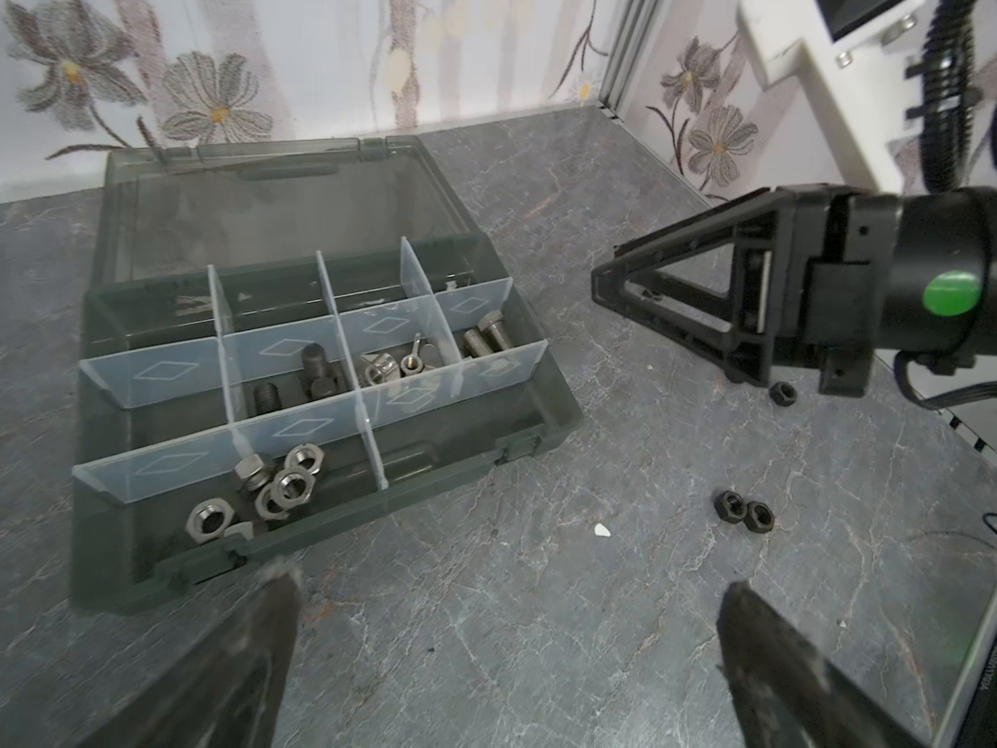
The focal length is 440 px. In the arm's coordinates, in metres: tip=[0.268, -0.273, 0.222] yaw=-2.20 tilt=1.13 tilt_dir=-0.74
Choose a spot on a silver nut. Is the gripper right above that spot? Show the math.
Silver nut: pixel (211, 515)
Where the gripper would land: (422, 670)
Gap right in the picture ≈ -0.138 m
Gap up in the picture ≈ 0.074 m
Picture right, in the arm's axes = (cos(yaw), sin(yaw)) = (cos(-2.20), sin(-2.20)) = (-0.589, -0.808)
Picture up, in the arm's axes = (-sin(yaw), cos(yaw)) = (0.808, -0.589)
Move = gap right × picture right + gap up × picture up = -0.138 × (-0.589, -0.808) + 0.074 × (0.808, -0.589) = (0.141, 0.068) m
New position = tip + move = (0.268, -0.273) + (0.141, 0.068) = (0.409, -0.205) m
Length of the move = √(0.141² + 0.068²) = 0.157 m
Lined up (within 0.02 m)? 0.157 ≥ 0.02, so no
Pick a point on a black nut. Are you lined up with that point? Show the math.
Black nut: pixel (729, 505)
Where the gripper would land: (422, 670)
Gap right in the picture ≈ 0.239 m
Gap up in the picture ≈ 0.105 m
Picture right, in the arm's axes = (cos(yaw), sin(yaw)) = (cos(-2.20), sin(-2.20)) = (-0.589, -0.808)
Picture up, in the arm's axes = (-sin(yaw), cos(yaw)) = (0.808, -0.589)
Move = gap right × picture right + gap up × picture up = 0.239 × (-0.589, -0.808) + 0.105 × (0.808, -0.589) = (-0.056, -0.255) m
New position = tip + move = (0.268, -0.273) + (-0.056, -0.255) = (0.212, -0.528) m
Length of the move = √((-0.056)² + (-0.255)²) = 0.261 m
Lined up (within 0.02 m)? 0.261 ≥ 0.02, so no
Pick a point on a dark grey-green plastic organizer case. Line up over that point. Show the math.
Dark grey-green plastic organizer case: pixel (294, 205)
Where the gripper would land: (422, 670)
Gap right in the picture ≈ -0.164 m
Gap up in the picture ≈ 0.358 m
Picture right, in the arm's axes = (cos(yaw), sin(yaw)) = (cos(-2.20), sin(-2.20)) = (-0.589, -0.808)
Picture up, in the arm's axes = (-sin(yaw), cos(yaw)) = (0.808, -0.589)
Move = gap right × picture right + gap up × picture up = -0.164 × (-0.589, -0.808) + 0.358 × (0.808, -0.589) = (0.386, -0.078) m
New position = tip + move = (0.268, -0.273) + (0.386, -0.078) = (0.654, -0.351) m
Length of the move = √(0.386² + (-0.078)²) = 0.394 m
Lined up to begin with (within 0.02 m)? 0.394 ≥ 0.02, so no
